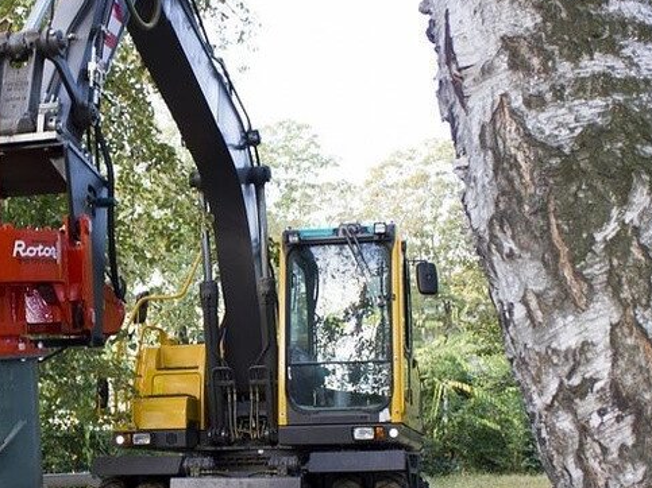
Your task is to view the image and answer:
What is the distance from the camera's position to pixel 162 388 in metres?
10.3

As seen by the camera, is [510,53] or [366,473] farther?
[366,473]

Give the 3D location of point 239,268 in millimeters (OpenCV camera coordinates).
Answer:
(-679, 196, 9990)

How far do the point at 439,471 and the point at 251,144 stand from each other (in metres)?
18.4

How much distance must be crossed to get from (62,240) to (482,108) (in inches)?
109

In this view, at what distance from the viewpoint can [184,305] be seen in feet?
88.5

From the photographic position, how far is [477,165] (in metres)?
2.34

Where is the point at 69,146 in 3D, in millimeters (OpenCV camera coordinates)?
(-1075, -413, 5299)

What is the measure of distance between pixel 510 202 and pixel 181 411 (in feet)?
26.3

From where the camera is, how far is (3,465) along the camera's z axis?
4.24m

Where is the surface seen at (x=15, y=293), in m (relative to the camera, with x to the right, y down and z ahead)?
(-1.11, 0.17, 4.49)

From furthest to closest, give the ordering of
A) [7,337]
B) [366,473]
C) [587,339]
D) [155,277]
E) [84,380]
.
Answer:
1. [155,277]
2. [84,380]
3. [366,473]
4. [7,337]
5. [587,339]

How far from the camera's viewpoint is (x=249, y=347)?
33.5ft

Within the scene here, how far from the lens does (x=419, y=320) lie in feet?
128

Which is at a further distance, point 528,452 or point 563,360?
point 528,452

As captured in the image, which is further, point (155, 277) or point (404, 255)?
point (155, 277)

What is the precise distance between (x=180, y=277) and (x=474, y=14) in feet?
82.4

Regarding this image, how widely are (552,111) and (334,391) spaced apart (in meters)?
7.85

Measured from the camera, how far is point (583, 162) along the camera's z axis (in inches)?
86.9

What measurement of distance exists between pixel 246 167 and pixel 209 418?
208cm

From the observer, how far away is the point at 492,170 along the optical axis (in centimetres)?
231

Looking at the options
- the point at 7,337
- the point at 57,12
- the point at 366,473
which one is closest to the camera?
the point at 7,337

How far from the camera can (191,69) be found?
28.5 ft
